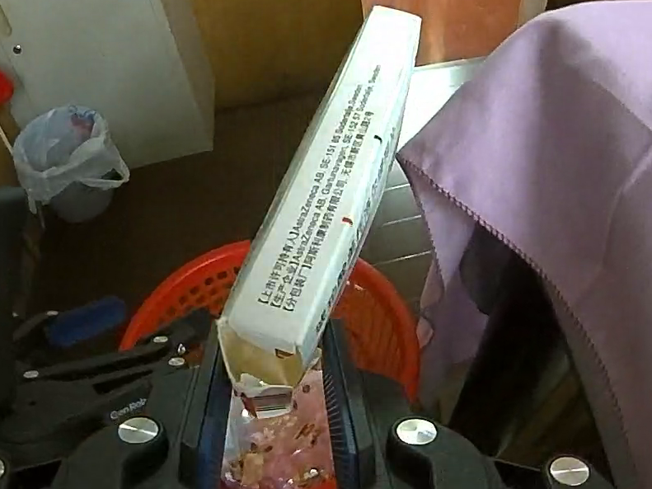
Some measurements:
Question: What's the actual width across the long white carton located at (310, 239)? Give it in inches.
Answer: 0.9

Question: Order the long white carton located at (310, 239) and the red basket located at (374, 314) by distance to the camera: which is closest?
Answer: long white carton

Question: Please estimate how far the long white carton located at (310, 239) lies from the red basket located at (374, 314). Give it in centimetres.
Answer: 27.1

